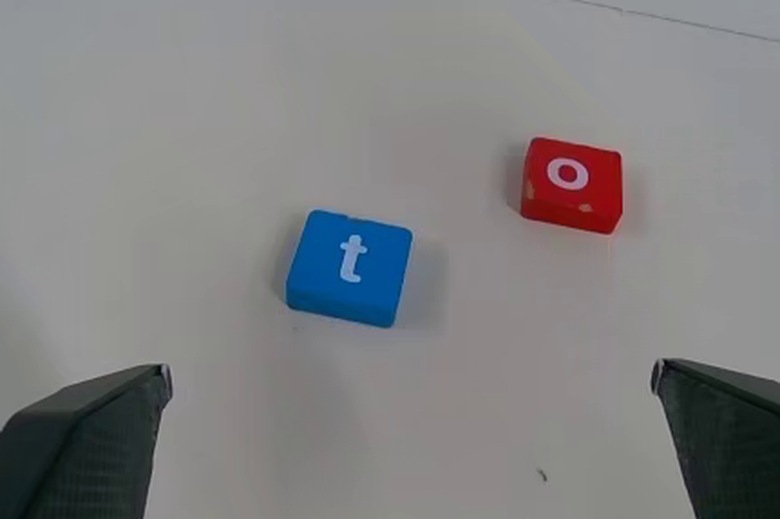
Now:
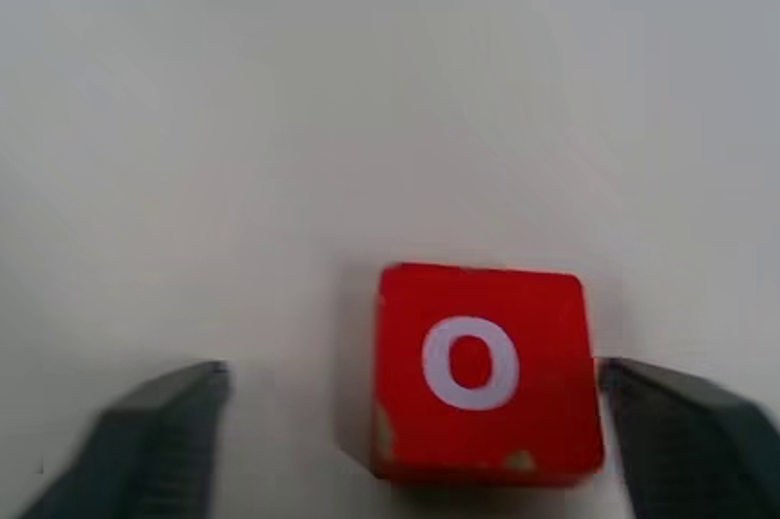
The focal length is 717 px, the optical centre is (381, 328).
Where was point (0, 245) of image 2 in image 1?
[354, 117]
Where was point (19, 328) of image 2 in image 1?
[363, 146]
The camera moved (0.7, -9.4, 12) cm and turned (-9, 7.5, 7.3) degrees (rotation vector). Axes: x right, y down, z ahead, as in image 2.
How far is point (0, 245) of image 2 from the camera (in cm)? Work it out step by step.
Match in image 1: (354, 117)
Lens distortion: small
Without the rotation = (354, 117) rotated by (9, -7.5, -7.3) degrees = (218, -5)
Parallax in y = -5 - 245 = -250 px
Pixels from centre = -5 - 328 = -333 px
Depth = (focal length * move down - pixels from centre * move ahead) / parallax = (717 * (-9.4) - (-333) * 12) / (-250) = (-6739.8 - (-3996)) / (-250) = -2743.8 / (-250) = 11.0 cm
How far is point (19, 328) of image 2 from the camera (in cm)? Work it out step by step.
Match in image 1: (363, 146)
Lens distortion: small
Without the rotation = (363, 146) rotated by (9, -7.5, -7.3) degrees = (232, 27)
Parallax in y = 27 - 328 = -301 px
Pixels from centre = 27 - 328 = -301 px
Depth = (focal length * move down - pixels from centre * move ahead) / parallax = (717 * (-9.4) - (-301) * 12) / (-301) = (-6739.8 - (-3612)) / (-301) = -3127.8 / (-301) = 10.4 cm
